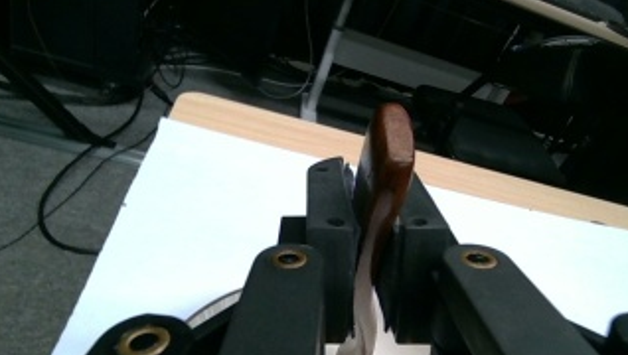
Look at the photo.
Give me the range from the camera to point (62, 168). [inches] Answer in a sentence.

The estimated depth of point (62, 168) from the camera is 48.6 in.

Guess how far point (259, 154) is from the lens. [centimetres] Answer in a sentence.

From where the picture was taken, point (259, 154) is about 39.6 cm away.

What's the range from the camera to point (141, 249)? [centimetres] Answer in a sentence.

The distance between the lens and point (141, 249) is 27.4 cm.

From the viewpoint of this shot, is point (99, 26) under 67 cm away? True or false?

False.

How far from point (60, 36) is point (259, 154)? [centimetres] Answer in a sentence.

The direct distance between point (259, 154) and point (60, 36) works out to 130.2 cm.

